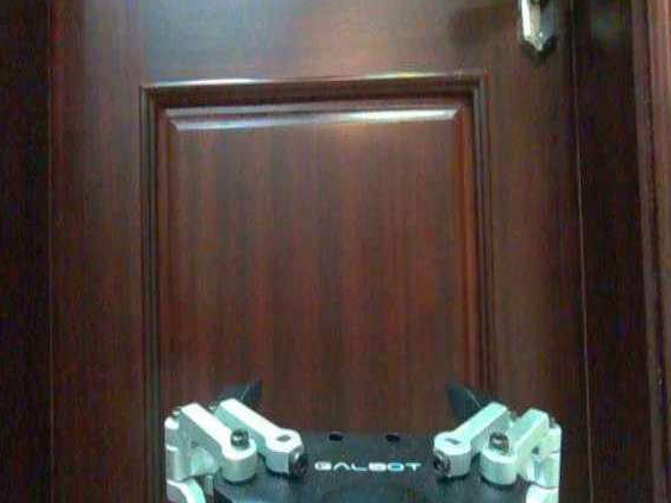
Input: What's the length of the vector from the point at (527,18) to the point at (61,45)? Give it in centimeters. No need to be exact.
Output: Around 59cm
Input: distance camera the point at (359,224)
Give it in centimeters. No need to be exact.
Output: Around 49cm
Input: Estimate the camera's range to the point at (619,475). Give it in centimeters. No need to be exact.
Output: Around 42cm
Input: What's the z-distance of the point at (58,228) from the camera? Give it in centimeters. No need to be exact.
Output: Around 48cm
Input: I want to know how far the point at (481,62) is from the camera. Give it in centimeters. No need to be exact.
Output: Around 50cm
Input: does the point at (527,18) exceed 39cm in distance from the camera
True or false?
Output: True
